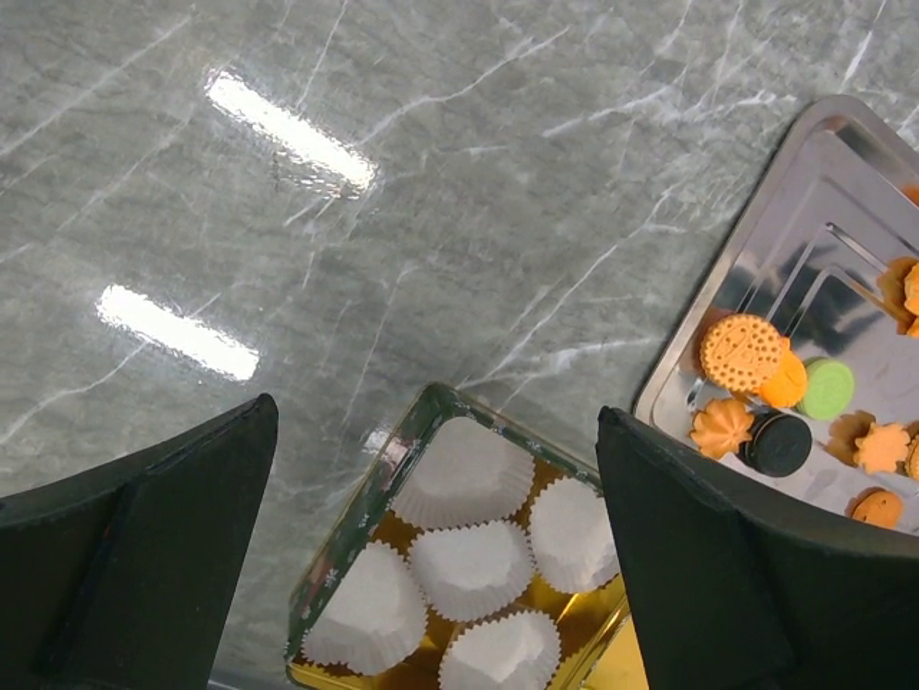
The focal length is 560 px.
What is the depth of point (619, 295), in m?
0.346
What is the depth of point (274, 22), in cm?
27.0
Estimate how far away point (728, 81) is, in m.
0.333
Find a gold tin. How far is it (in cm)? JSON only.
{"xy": [589, 618], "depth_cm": 35.7}
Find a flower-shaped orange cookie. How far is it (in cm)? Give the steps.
Location: (722, 424)
Opposite edges: (704, 408), (738, 447)
Size in pixels = √((738 - 704)² + (447 - 408)²) = 52 px
Real size ≈ 3.5 cm
Depth = focal length × real size / size in pixels = 560 × 3.5 / 52 = 37.7 cm
